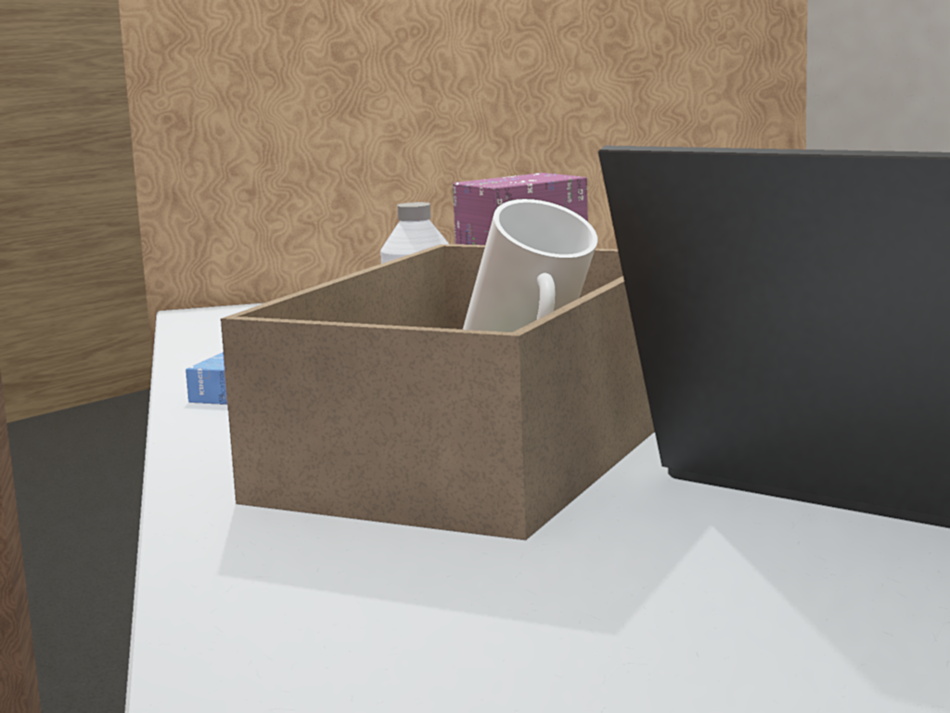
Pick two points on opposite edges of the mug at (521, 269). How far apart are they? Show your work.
Actual size ≈ 7.0 cm
Opposite edges: (483, 259), (582, 286)
Size in the image = √((582 − 483)² + (286 − 259)²) = 103 px
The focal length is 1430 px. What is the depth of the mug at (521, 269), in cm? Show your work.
Depth = focal length × actual size / size in the image = 1430 × 7.0 / 103 = 97.2 cm
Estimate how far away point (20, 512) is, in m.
3.752
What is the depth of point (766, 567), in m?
0.762
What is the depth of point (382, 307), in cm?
104.5
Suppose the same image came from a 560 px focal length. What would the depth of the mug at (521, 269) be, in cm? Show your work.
Depth = focal length × actual size / size in the image = 560 × 7.0 / 103 = 38.1 cm
